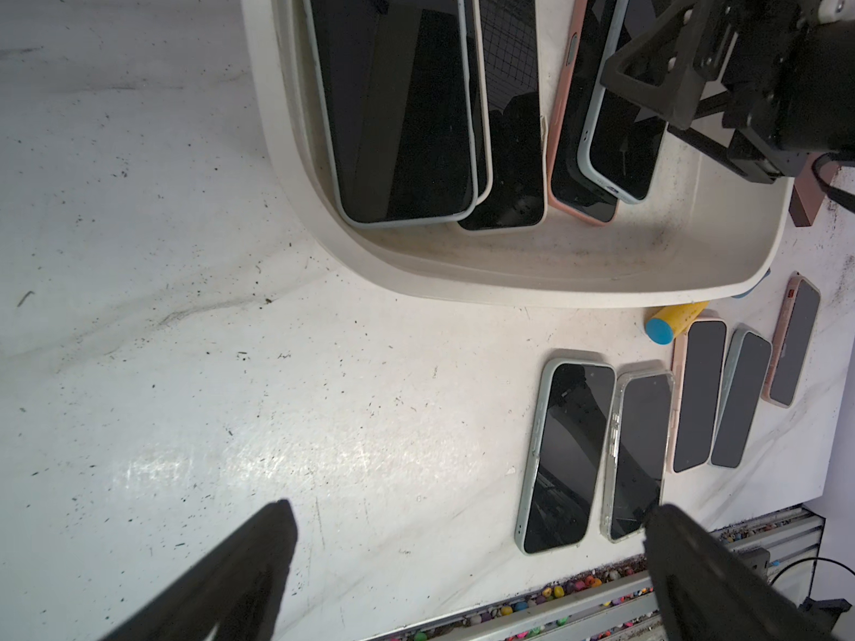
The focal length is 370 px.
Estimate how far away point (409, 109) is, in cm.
18.9
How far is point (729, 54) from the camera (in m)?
0.20
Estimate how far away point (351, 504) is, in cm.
22.9
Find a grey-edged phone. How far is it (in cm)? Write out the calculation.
Position in the image: (749, 352)
Edges: (720, 466), (754, 332)
Size in the image = sqrt((754 - 720)**2 + (466 - 332)**2) = 138 px
Physical size ~ 15.2 cm
Depth = focal length * physical size / size in the image = 370 * 15.2 / 138 = 40.8 cm
